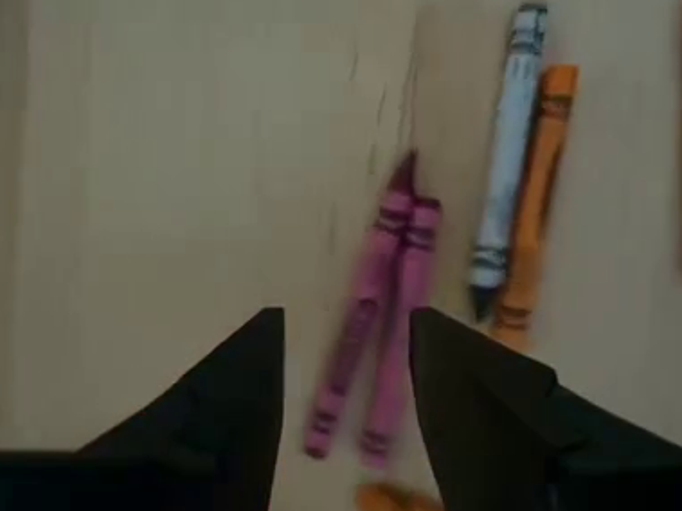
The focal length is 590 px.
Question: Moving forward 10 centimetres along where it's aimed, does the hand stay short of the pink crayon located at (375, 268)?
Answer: no

